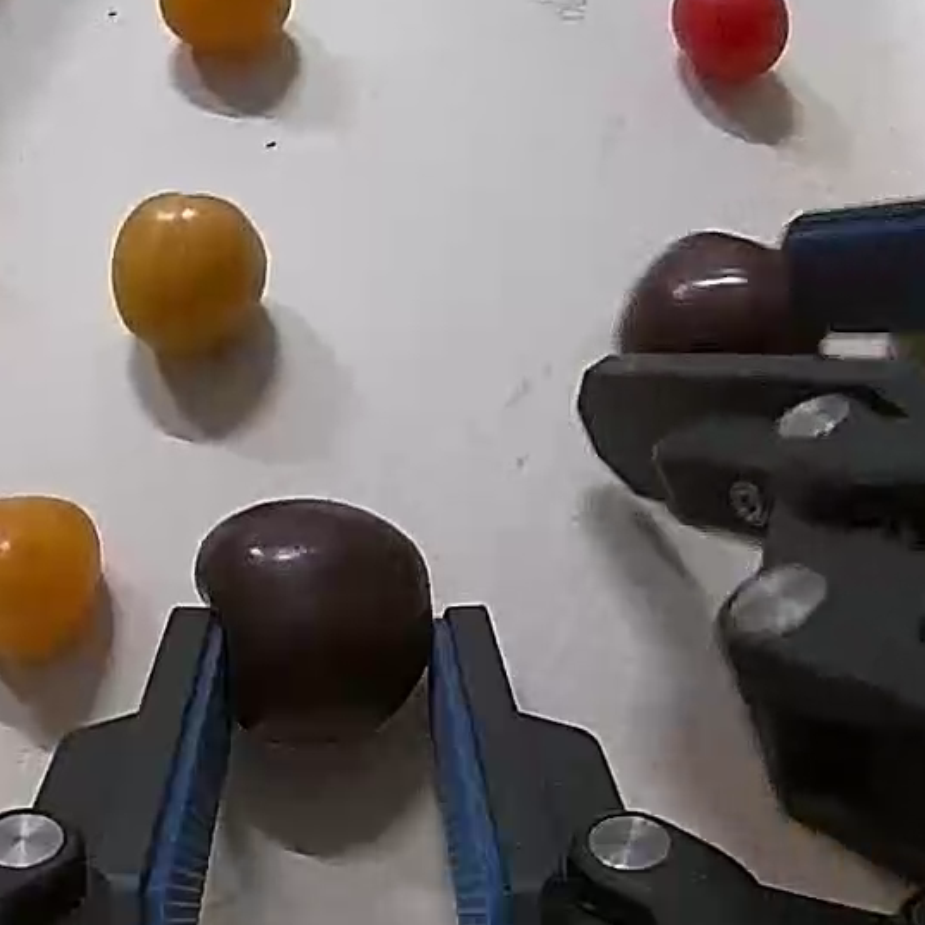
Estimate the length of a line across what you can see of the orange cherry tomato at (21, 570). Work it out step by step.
Real span ≈ 2.0 cm
Edges: (4, 499), (43, 657)
Span in the image = sqrt((43 - 4)^2 + (657 - 499)^2) = 163 px
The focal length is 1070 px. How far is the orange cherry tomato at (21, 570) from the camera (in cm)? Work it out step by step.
Distance = focal length * real span / span in the image = 1070 * 2.0 / 163 = 13.1 cm
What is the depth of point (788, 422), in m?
0.09
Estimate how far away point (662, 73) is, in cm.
18.6
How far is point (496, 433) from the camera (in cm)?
14.8
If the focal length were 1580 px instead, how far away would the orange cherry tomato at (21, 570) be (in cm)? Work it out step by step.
Distance = focal length * real span / span in the image = 1580 * 2.0 / 163 = 19.4 cm
